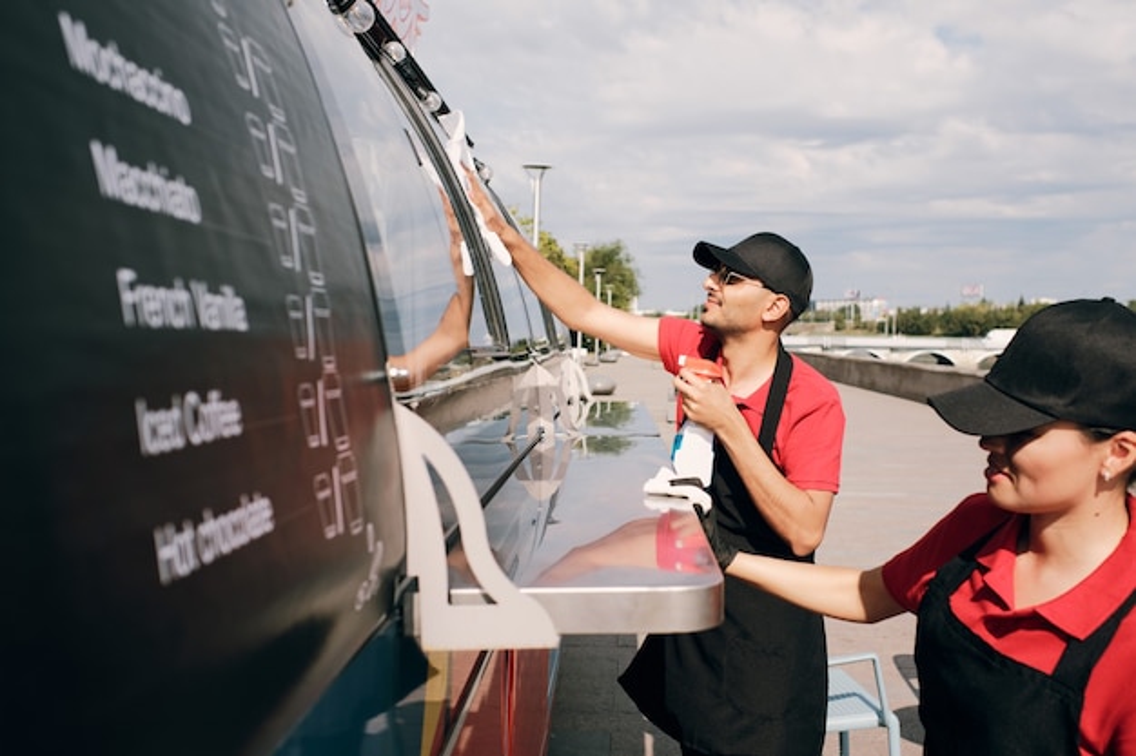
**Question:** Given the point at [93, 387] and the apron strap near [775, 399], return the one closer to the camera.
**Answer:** the point at [93, 387]

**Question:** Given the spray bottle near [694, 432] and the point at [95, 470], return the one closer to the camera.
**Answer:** the point at [95, 470]

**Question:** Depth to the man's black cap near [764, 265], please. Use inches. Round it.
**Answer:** 139 in

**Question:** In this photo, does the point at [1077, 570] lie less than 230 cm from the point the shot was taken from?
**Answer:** no

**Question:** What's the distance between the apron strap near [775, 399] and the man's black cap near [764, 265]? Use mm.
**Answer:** 290 mm

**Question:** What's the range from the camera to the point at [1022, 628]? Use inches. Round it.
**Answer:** 125 in

